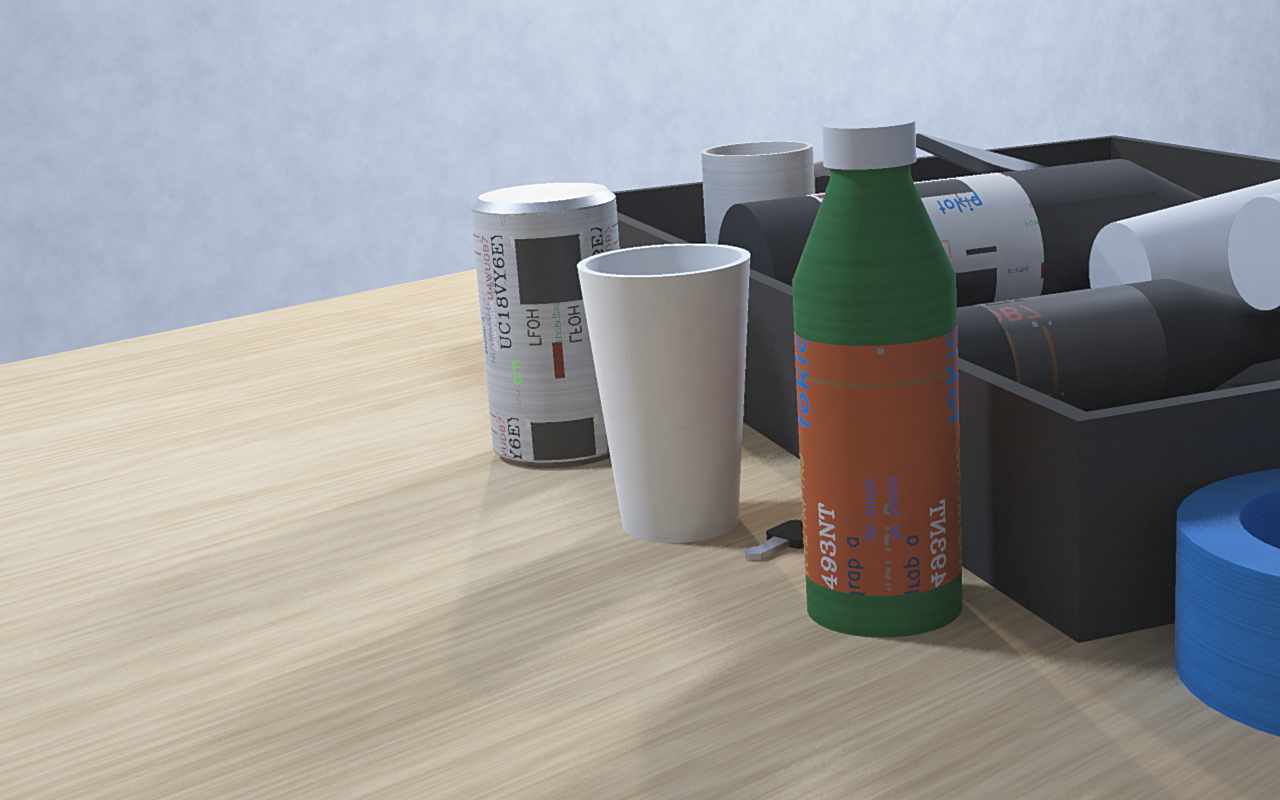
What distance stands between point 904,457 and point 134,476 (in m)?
0.417

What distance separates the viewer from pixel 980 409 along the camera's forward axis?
1.963ft

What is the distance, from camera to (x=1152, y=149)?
3.773 ft

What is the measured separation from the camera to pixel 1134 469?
54.8 cm

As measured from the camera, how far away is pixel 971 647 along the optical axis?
55.9 cm

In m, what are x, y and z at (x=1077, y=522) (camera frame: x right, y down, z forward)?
(0.139, 0.039, 0.547)

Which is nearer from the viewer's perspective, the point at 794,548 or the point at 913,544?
the point at 913,544

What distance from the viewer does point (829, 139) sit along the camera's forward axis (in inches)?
21.60

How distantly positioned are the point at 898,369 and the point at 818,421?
33mm

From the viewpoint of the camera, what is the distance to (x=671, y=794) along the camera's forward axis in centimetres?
47.7

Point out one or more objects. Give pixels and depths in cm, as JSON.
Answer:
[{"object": "can", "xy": [541, 319], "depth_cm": 76.0}, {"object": "bottle", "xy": [877, 394], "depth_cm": 55.0}]

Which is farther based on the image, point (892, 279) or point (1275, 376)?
point (1275, 376)

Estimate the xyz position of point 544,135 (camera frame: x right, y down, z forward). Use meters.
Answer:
(-0.181, -0.502, 3.255)

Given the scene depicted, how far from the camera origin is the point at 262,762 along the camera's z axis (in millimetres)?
513

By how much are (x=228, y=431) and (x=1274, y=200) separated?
0.518 m

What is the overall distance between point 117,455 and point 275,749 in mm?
372

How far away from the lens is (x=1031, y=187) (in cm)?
93.5

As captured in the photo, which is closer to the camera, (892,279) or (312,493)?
(892,279)
